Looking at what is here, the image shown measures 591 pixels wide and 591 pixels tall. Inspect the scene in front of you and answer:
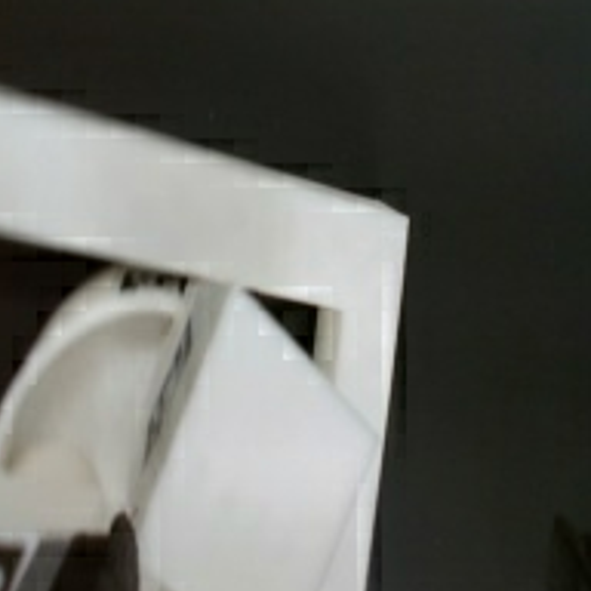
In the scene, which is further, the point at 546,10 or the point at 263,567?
the point at 546,10

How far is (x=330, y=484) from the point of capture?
9.5cm

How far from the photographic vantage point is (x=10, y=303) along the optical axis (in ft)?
0.542

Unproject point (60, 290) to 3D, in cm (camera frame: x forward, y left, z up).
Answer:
(16.7, 7.9, 0.1)

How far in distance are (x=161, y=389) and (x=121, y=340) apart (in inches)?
1.70

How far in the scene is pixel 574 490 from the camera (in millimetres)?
221

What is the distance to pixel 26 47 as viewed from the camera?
158mm

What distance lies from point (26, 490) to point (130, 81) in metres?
0.078

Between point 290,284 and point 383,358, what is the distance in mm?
35

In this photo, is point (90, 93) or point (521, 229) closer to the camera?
point (90, 93)

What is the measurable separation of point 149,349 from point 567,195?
0.171 metres

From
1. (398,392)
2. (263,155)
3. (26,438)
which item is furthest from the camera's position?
(398,392)

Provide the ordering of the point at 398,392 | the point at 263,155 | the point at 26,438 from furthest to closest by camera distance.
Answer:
the point at 398,392, the point at 263,155, the point at 26,438

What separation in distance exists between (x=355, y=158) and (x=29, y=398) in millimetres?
116

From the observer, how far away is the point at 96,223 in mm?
141

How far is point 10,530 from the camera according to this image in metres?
0.126

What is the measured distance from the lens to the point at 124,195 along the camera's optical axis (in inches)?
5.58

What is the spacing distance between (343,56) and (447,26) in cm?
4.2

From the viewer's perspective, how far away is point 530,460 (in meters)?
0.214

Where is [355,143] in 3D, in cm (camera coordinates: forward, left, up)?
(18.2, -2.3, 3.2)

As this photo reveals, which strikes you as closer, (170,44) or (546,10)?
(170,44)

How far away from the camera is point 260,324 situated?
0.090 m

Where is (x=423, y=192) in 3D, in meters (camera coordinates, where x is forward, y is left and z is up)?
(0.189, -0.050, 0.023)
